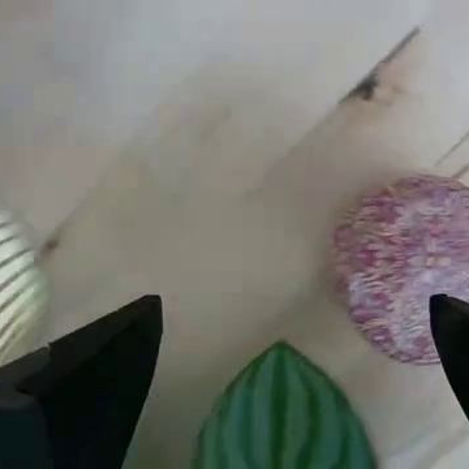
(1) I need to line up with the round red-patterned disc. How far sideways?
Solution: right by 65 millimetres
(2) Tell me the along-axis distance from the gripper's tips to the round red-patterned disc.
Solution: 64 millimetres
